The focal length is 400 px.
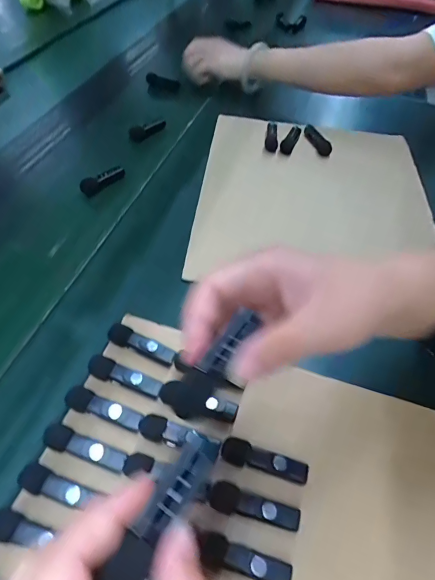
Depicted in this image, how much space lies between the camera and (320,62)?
0.607 metres

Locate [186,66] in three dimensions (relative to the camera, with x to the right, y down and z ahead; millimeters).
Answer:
(-56, -403, 721)

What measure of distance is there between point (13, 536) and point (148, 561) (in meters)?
0.171

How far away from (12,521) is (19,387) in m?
0.117

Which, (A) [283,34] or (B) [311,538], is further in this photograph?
(A) [283,34]

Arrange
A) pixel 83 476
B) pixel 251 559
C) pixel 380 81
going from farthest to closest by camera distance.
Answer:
pixel 380 81
pixel 83 476
pixel 251 559

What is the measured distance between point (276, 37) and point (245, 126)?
56.9 cm

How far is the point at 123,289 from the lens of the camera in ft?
1.321

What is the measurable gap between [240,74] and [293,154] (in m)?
0.176

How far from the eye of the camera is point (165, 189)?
21.68 inches

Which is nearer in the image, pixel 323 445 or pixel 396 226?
pixel 323 445

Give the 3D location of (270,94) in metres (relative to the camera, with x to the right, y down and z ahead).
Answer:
(0.090, -0.333, 0.681)

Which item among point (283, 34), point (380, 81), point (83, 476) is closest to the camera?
point (83, 476)

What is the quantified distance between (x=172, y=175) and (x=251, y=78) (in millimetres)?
230

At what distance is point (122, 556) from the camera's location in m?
0.140

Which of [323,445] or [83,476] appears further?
[323,445]

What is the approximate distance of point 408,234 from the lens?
2.145ft

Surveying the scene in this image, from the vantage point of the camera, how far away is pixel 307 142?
0.600 meters

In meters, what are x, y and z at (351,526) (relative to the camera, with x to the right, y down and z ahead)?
(0.108, 0.191, 0.322)

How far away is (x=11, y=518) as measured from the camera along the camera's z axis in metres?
0.268

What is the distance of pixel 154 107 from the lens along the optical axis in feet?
2.400

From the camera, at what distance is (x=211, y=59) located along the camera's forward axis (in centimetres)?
65.9

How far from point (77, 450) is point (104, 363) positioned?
72 mm
